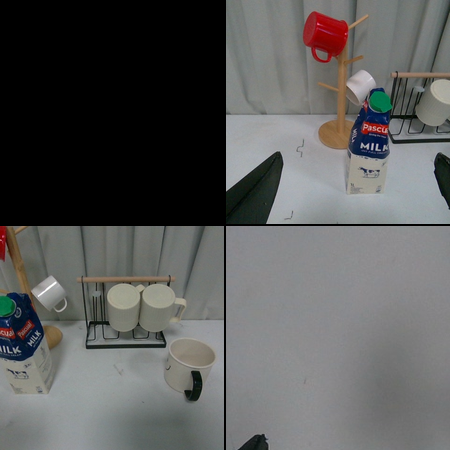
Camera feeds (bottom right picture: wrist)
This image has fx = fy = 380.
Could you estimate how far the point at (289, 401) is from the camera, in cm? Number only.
25.1

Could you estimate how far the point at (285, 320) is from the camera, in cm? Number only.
28.1

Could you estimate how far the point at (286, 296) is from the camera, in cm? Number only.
29.0

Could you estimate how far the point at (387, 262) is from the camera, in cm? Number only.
26.0

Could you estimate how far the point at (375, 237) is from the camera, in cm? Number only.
27.4

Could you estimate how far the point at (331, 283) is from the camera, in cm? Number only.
27.5

